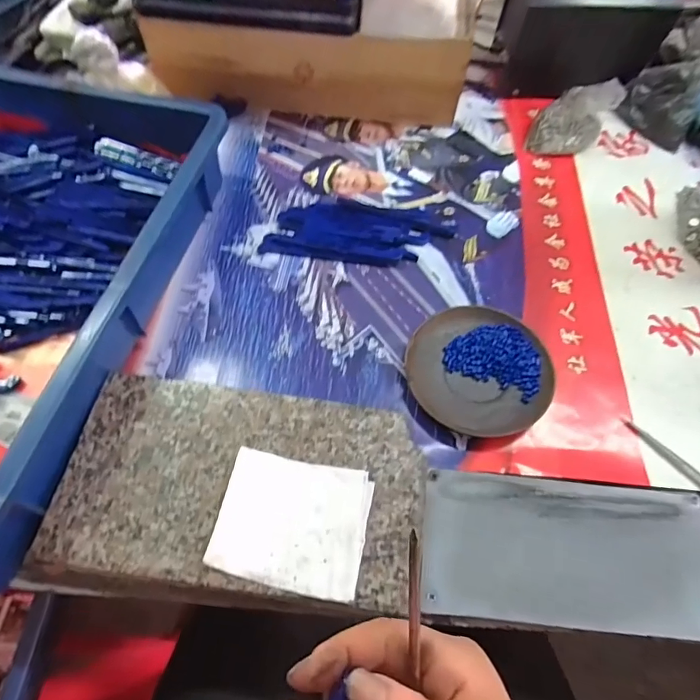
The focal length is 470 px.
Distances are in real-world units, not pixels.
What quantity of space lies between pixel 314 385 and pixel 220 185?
0.818ft

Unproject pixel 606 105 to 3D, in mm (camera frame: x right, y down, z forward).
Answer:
(269, -257, 498)

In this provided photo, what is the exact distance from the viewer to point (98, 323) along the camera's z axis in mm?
322

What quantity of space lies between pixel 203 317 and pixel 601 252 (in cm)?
38.2

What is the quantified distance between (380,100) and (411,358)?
0.325m

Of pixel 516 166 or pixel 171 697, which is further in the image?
pixel 516 166

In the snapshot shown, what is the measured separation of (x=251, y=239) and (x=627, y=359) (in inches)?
14.05

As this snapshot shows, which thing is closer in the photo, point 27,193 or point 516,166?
point 27,193

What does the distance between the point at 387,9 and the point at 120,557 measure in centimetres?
50.1

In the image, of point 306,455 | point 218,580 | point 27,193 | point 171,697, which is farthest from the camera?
point 27,193

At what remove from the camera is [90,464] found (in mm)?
328

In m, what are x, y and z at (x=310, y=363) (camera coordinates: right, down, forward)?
(-0.033, 0.011, 0.397)

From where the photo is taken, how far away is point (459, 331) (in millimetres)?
403

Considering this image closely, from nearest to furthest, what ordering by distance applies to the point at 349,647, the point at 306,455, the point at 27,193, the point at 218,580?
the point at 349,647 < the point at 218,580 < the point at 306,455 < the point at 27,193

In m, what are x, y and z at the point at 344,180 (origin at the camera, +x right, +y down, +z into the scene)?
(-0.005, -0.180, 0.503)

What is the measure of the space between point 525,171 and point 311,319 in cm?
29.6

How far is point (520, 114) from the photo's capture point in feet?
1.829

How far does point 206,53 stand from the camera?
0.497 metres

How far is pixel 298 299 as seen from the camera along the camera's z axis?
42.9 centimetres

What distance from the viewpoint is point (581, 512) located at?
13.07 inches

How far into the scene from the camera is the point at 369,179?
50.5cm

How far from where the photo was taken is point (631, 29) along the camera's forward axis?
0.509 metres
